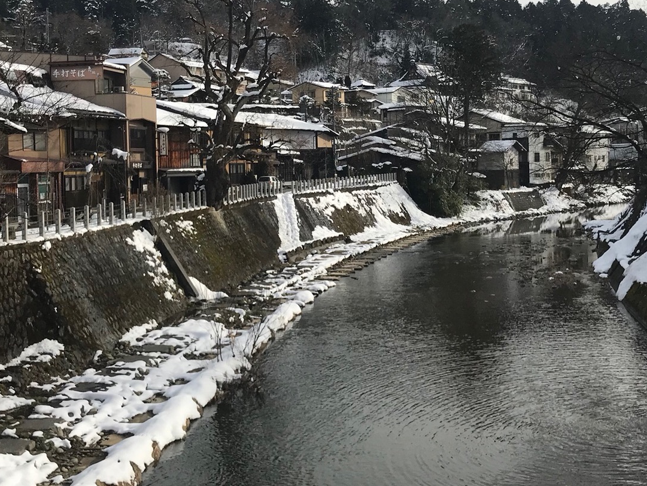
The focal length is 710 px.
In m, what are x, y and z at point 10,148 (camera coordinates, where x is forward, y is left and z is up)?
(24.59, 10.75, 3.30)

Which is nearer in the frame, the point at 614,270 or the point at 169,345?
the point at 169,345

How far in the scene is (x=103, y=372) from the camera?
14784 mm

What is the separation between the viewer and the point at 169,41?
2964 inches

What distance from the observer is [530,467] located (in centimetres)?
1086

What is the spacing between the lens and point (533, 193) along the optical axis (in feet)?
184

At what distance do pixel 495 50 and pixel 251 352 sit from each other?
4513 centimetres

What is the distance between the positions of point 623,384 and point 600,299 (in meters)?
8.88

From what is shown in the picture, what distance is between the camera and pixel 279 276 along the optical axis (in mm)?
26813

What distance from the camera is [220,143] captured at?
26815 millimetres

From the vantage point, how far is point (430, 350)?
17.3m

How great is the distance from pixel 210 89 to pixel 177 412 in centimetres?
1744

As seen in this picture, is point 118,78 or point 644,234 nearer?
point 644,234

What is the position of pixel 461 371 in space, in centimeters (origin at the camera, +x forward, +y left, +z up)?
(1560, -302, -277)

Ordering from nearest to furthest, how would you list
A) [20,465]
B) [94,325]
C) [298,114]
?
[20,465] → [94,325] → [298,114]

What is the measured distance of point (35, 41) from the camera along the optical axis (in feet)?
161

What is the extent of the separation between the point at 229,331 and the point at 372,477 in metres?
8.03

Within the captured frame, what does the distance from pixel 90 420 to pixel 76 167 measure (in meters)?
16.8

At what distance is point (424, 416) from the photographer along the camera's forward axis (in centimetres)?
1320

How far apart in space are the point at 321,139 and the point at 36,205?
25.7 meters

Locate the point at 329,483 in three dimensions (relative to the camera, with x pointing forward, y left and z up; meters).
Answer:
(10.66, -0.10, -3.45)

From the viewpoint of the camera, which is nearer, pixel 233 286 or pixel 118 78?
pixel 233 286

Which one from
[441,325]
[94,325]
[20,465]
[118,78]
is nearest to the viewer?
[20,465]
